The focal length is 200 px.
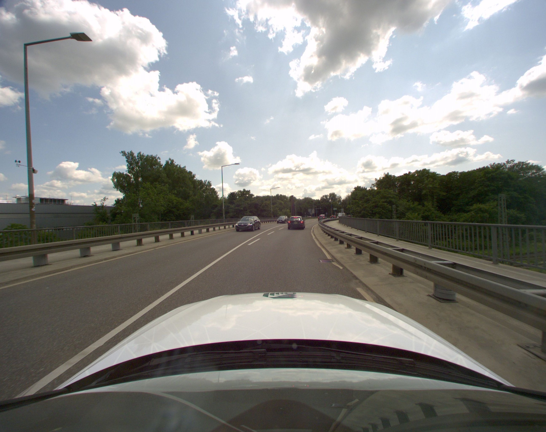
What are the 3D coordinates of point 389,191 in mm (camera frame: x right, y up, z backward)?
(35514, 7108, -64297)

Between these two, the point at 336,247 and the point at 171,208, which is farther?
the point at 171,208

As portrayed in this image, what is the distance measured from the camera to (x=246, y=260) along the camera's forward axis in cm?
703

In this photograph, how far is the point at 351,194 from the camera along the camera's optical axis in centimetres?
7206

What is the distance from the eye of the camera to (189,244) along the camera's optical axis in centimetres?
1109

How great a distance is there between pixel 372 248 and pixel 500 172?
264ft

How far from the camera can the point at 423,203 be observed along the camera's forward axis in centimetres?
7094

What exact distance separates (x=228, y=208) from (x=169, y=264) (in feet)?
171

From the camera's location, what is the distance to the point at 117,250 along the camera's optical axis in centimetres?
863

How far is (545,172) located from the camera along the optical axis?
6489 centimetres

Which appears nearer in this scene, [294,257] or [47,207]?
[294,257]

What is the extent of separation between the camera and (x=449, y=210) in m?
75.0

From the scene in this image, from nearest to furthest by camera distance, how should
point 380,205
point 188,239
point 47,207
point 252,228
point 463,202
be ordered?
point 188,239 → point 252,228 → point 380,205 → point 463,202 → point 47,207

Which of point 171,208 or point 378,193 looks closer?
point 171,208

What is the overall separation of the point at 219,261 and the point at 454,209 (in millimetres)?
81483

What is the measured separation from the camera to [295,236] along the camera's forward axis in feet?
48.3

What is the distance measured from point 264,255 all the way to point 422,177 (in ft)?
263

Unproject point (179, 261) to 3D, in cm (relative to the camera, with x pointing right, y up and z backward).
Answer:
(-325, -156, -686)

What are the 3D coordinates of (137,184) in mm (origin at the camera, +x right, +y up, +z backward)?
(-46808, 9988, -68416)

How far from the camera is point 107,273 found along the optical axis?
546cm

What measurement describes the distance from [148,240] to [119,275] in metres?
7.98

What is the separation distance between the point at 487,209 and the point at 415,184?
25.9m

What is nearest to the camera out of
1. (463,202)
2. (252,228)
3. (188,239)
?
(188,239)
